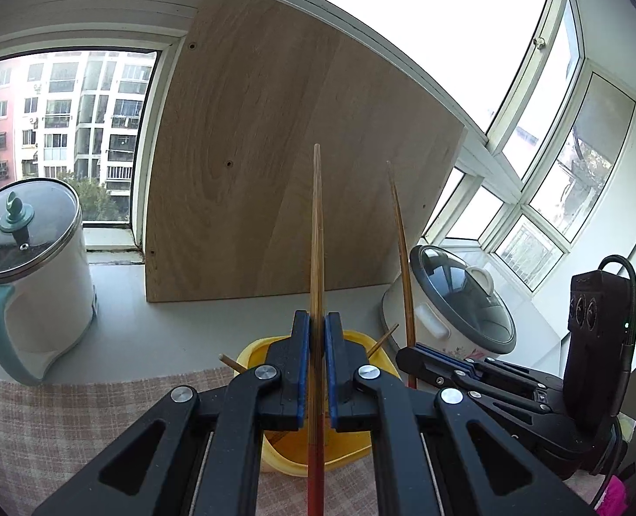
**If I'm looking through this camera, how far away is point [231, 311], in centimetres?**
roughly 38.6 centimetres

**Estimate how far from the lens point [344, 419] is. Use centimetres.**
roughly 6.8 centimetres

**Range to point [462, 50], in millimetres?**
roughly 444 millimetres

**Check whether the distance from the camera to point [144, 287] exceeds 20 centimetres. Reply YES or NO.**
YES

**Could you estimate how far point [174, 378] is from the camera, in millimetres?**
roughly 263 millimetres

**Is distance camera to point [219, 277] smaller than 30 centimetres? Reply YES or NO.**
NO

